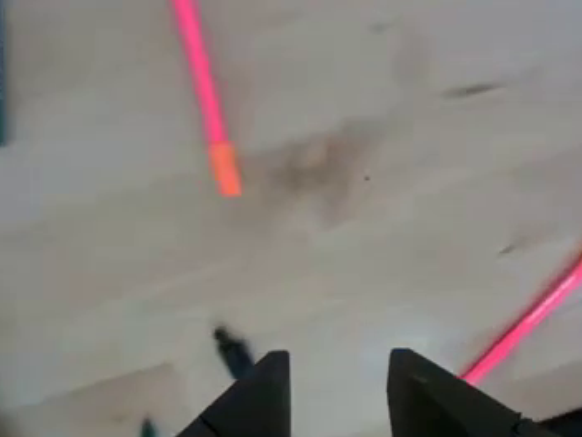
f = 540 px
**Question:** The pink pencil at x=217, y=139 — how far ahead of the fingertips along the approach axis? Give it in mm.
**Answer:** I'd say 143 mm.

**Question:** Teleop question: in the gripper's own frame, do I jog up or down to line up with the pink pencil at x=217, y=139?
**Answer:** It's up in the gripper's frame.

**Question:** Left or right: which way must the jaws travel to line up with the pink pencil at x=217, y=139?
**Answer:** Pretty sure it's left.

